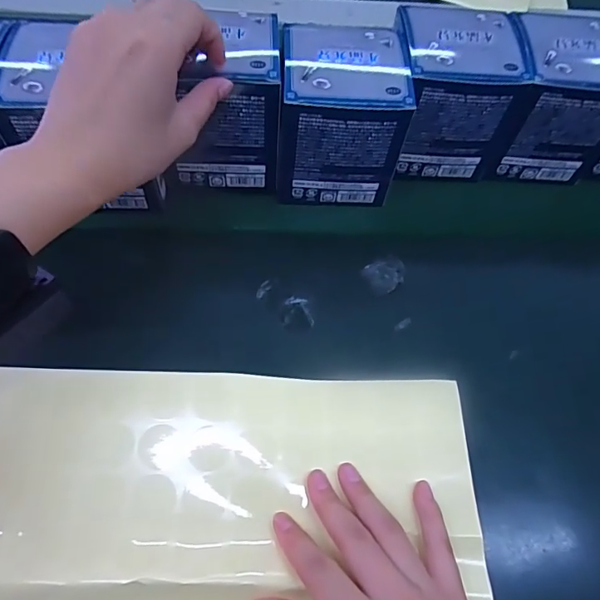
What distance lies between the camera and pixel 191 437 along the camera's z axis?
0.269 metres

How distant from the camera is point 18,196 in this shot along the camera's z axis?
202 mm

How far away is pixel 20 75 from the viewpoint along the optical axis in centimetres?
27.1

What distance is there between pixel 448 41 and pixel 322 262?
0.552 ft

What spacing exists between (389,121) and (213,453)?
225 millimetres

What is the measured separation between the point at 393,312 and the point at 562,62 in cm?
20.1

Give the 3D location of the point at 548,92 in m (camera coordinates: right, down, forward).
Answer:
(0.166, -0.138, 0.315)

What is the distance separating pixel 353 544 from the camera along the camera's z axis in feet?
0.751

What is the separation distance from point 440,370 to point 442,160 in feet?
0.543

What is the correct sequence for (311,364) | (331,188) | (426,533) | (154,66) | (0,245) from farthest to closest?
(331,188)
(311,364)
(426,533)
(154,66)
(0,245)

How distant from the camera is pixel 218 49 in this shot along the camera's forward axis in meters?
0.260

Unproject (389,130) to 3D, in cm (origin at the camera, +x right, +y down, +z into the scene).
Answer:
(5.7, -10.7, 30.0)

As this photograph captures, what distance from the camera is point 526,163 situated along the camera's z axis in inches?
14.58

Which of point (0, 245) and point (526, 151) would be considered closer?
point (0, 245)

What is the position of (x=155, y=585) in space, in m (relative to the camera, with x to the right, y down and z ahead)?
(-0.070, 0.138, 0.228)

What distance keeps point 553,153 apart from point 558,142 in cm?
1.1

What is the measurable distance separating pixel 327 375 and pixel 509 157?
22.4 cm

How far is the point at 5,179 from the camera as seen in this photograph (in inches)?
8.03

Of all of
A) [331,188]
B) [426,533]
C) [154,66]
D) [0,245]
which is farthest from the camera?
[331,188]

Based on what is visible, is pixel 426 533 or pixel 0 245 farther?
pixel 426 533

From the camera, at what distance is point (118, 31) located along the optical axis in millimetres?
214

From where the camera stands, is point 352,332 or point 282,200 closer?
point 352,332

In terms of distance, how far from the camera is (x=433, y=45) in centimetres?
31.2
